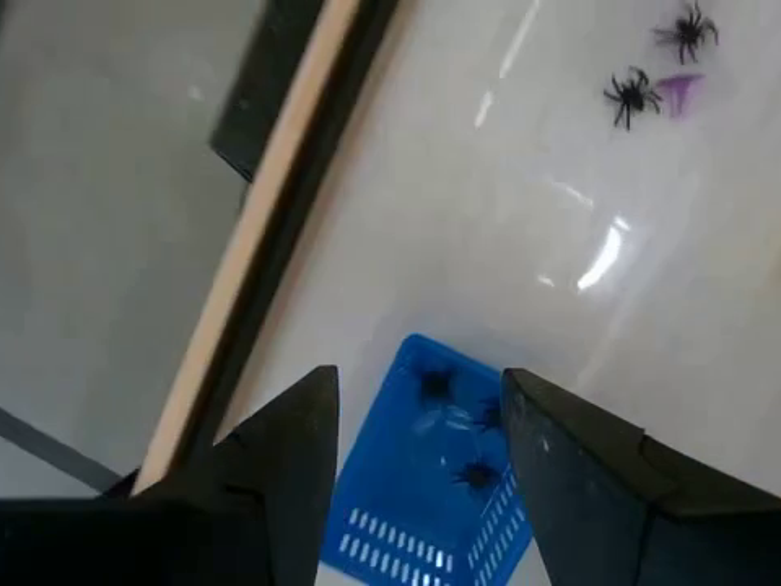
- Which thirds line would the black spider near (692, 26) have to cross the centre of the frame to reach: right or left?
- left
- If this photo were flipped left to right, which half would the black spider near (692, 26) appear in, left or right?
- left
